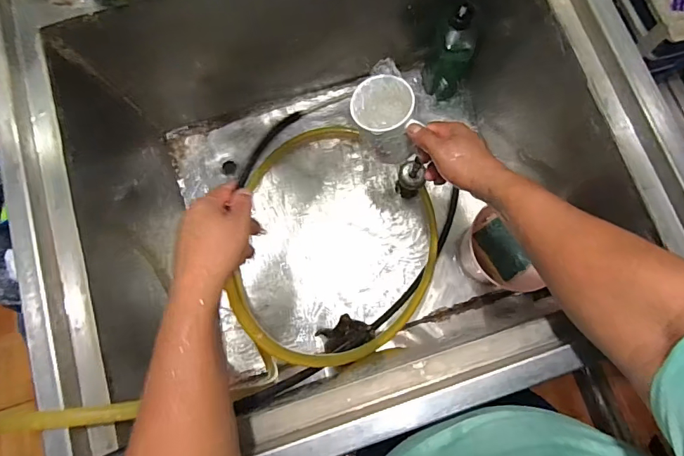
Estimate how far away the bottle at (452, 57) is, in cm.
78.9
